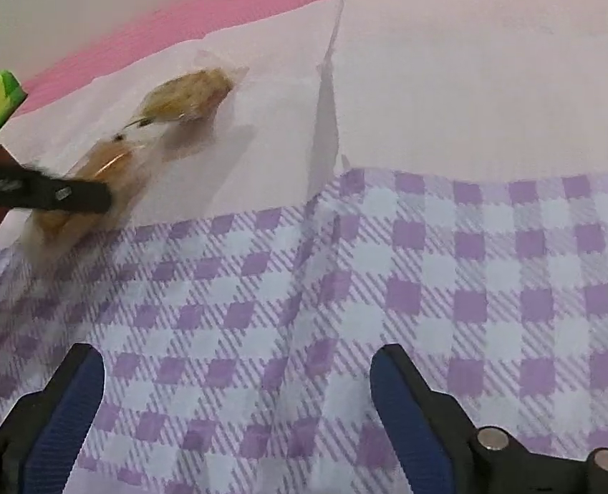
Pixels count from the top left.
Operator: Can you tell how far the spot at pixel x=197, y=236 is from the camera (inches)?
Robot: Approximately 8.7 in.
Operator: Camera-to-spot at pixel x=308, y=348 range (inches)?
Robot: Approximately 6.3 in.
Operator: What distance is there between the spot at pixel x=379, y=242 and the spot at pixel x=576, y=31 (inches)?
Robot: Approximately 8.1 in.
